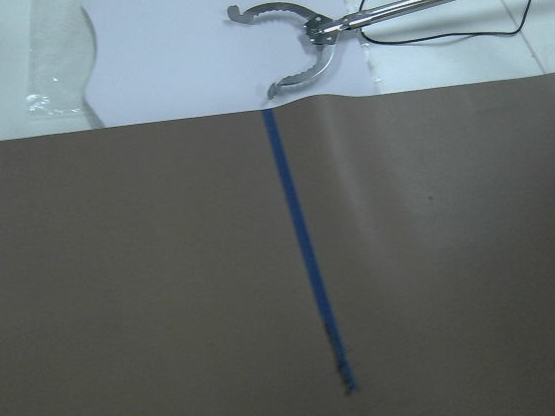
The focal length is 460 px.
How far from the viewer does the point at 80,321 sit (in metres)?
0.339

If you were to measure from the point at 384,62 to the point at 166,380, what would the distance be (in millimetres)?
475

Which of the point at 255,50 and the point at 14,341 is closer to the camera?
the point at 14,341

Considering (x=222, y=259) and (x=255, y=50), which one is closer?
(x=222, y=259)

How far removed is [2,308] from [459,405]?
340 mm

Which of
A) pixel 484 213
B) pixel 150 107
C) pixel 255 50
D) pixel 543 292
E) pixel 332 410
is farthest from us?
pixel 255 50

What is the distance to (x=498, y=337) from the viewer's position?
0.359 metres

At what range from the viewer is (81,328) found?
337 mm

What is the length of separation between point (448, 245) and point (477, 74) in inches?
13.08

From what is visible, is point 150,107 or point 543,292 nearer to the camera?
point 543,292

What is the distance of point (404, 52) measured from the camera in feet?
2.036

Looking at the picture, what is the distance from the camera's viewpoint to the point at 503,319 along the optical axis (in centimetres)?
36.5

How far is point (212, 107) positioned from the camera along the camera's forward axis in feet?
1.812

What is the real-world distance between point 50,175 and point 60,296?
10.5 centimetres

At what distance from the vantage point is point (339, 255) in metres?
0.377

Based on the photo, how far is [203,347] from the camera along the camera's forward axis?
0.338 m

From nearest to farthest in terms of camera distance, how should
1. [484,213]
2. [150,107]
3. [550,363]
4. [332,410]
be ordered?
[332,410] → [550,363] → [484,213] → [150,107]

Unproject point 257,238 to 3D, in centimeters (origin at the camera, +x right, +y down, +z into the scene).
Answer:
(-1.7, 2.5, 37.8)

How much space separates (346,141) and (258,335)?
0.192 meters

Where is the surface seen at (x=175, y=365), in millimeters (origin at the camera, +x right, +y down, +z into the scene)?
(-73, 113, 331)

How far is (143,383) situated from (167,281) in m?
0.074

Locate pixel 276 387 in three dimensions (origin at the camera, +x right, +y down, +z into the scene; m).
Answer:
(-0.001, 0.129, 0.330)

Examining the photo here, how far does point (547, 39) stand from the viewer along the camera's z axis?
0.656 meters
